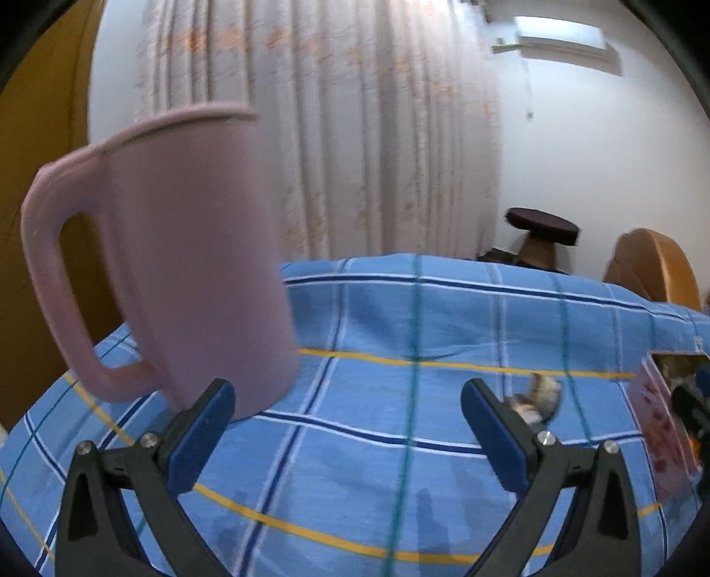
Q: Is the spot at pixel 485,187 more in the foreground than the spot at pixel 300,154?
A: No.
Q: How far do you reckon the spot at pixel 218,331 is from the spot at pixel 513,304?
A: About 24.9 cm.
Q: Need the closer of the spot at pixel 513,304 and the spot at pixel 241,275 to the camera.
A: The spot at pixel 241,275.
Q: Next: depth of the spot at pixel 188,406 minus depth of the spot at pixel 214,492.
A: About 4.4 cm.
